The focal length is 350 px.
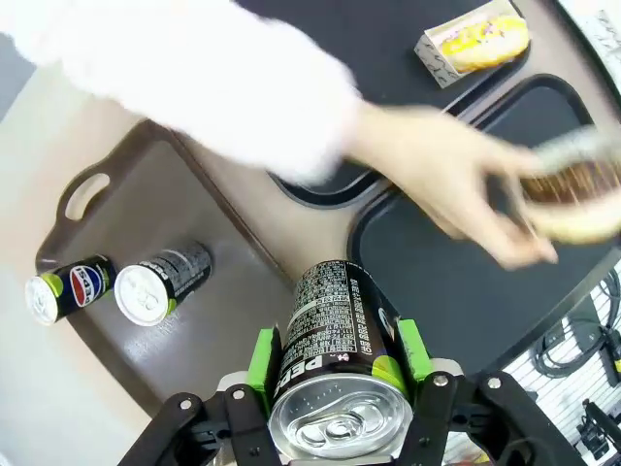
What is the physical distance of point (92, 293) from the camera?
0.33m

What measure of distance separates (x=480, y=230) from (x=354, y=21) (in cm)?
25.4

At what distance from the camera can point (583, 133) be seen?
1.056ft

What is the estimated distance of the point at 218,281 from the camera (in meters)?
0.38

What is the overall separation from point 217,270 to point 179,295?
0.316 feet

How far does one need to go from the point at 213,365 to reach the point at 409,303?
0.25 meters

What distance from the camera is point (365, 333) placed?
14.6 cm

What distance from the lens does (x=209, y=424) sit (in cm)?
10.8

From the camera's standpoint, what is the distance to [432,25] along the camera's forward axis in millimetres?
314

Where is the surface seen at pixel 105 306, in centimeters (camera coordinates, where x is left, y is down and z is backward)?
(26.9, 8.9, -40.2)

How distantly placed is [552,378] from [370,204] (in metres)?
0.56

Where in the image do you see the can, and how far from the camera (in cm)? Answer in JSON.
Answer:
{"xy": [335, 341], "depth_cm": 14.1}

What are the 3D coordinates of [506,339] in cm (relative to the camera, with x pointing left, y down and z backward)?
(-24.4, 12.6, -37.9)

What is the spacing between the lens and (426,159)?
217mm

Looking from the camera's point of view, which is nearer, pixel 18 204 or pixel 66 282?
pixel 66 282

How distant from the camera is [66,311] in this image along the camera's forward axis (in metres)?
0.29

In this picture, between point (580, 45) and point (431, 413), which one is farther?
point (580, 45)
